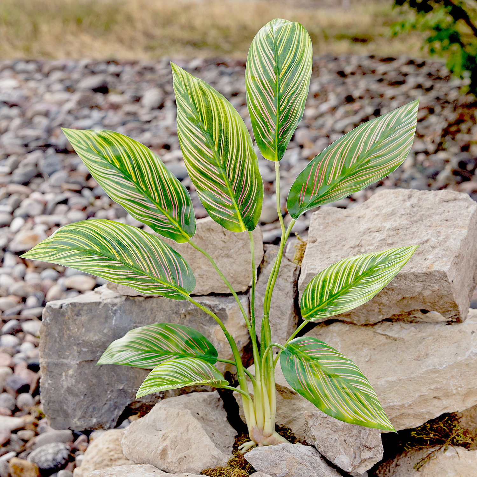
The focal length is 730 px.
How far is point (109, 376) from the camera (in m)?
1.428
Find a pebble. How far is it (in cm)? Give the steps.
Location: (50, 456)
Endpoints: (26, 459), (69, 452)
Size in the image = sqrt((69 - 26)**2 + (459 - 452)**2) = 44 px
Physical size ~ 8.5 cm
Distance = focal length * physical size / size in the image = 730 * 8.5 / 44 = 141.0 cm
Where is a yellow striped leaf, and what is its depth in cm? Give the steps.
Location: (119, 257)
Endpoints: (45, 239), (195, 279)
Size in the image = sqrt((195 - 45)**2 + (279 - 239)**2) = 155 px
Physical size ~ 25.7 cm
Distance = focal length * physical size / size in the image = 730 * 25.7 / 155 = 121.0 cm
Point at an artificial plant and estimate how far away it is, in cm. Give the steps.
Location: (237, 212)
Endpoints: (250, 446), (257, 35)
Size in the image = sqrt((257 - 250)**2 + (446 - 35)**2) = 411 px
Physical size ~ 67.9 cm
Distance = focal length * physical size / size in the image = 730 * 67.9 / 411 = 120.6 cm
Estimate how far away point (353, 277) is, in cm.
117.0
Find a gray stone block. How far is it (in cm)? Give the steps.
Location: (93, 337)
Endpoints: (41, 382), (247, 301)
Size in the image = sqrt((247 - 41)**2 + (382 - 301)**2) = 221 px
Physical size ~ 43.8 cm
Distance = focal length * physical size / size in the image = 730 * 43.8 / 221 = 144.7 cm
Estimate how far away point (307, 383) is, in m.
1.135
